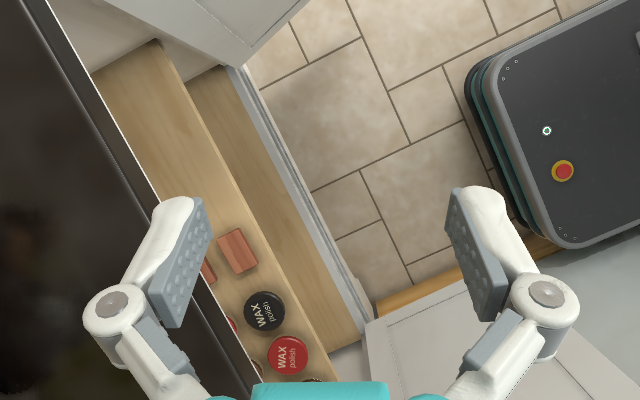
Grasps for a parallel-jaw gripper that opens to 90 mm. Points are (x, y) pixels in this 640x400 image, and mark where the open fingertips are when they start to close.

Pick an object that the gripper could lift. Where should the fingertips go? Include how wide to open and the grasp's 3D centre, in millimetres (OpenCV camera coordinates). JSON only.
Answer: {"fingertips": [[559, 183], [567, 158]], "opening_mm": 58, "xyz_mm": [540, -64, 900]}

